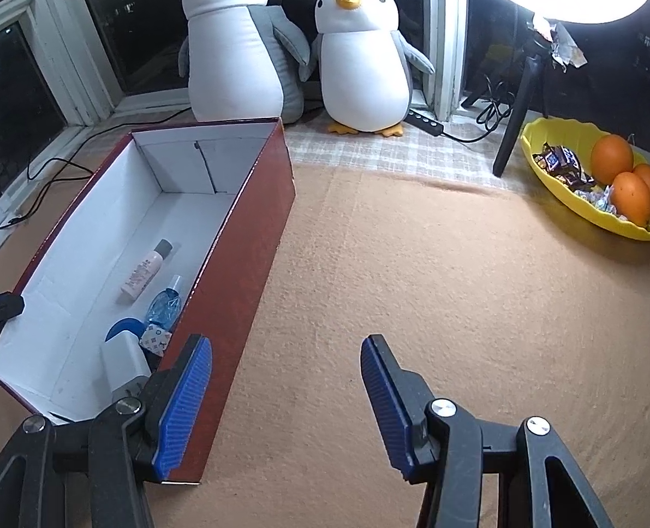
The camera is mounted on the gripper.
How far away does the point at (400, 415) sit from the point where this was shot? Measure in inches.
3.1 in
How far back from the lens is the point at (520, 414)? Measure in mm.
219 mm
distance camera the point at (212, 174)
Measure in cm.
36.9 cm
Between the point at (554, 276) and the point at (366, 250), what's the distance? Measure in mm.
203 mm
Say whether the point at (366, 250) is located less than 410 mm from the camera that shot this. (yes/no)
yes
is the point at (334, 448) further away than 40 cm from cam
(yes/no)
no
